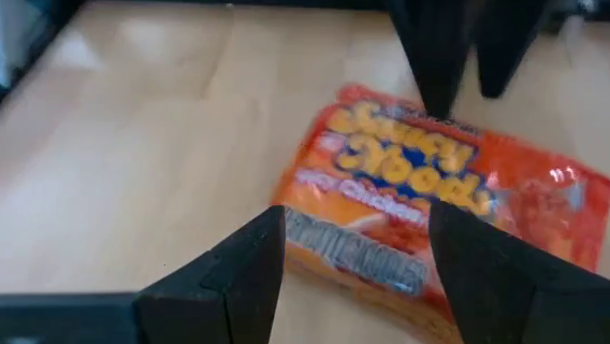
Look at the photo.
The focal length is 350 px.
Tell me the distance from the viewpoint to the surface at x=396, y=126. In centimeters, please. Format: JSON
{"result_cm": 18.2}

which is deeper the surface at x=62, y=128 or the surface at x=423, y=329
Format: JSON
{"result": "surface at x=62, y=128"}

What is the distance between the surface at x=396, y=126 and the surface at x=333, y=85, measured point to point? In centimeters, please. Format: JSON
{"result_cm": 8.3}

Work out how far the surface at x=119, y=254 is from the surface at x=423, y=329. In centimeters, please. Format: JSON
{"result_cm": 15.7}

